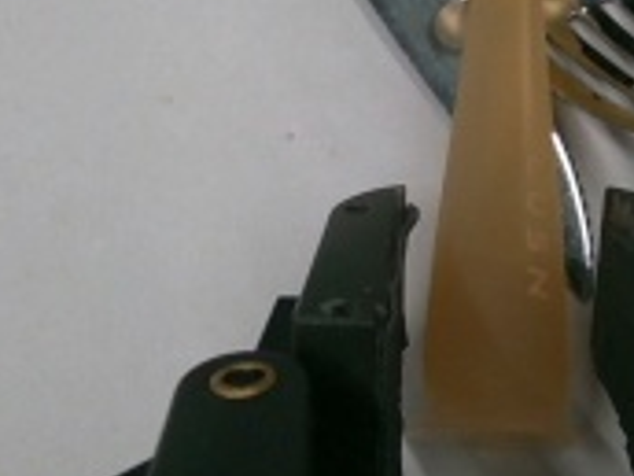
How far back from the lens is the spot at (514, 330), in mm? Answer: 81 mm
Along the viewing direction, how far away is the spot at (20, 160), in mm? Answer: 135 mm
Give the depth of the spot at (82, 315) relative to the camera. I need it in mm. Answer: 123 mm
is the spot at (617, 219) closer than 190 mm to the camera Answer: yes
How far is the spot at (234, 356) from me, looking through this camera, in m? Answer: 0.072 m
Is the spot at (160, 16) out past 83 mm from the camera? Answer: yes
